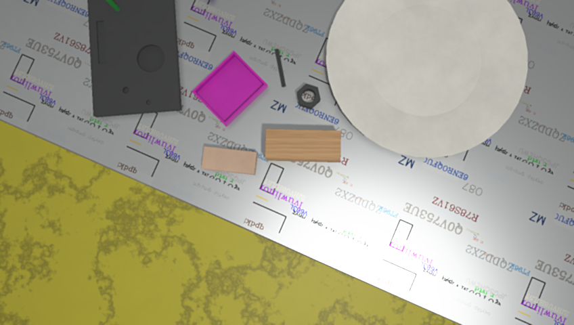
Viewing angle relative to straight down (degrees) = 4 deg
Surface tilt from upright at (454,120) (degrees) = 72 deg
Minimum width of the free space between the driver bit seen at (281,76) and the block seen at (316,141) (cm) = 6 cm
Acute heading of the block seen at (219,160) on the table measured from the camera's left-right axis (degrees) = 6 deg
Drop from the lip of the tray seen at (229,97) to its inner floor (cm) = 1 cm
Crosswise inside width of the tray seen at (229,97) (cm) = 5 cm
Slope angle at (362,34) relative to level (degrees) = 19 deg
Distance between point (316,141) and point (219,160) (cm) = 11 cm
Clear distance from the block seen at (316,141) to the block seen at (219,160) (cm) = 1 cm
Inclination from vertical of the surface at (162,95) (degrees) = 90 deg
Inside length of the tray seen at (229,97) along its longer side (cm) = 6 cm
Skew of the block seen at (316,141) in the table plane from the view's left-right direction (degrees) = 2 deg
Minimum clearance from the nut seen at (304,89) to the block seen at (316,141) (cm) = 3 cm
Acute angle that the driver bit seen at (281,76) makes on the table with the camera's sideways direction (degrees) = 79 deg
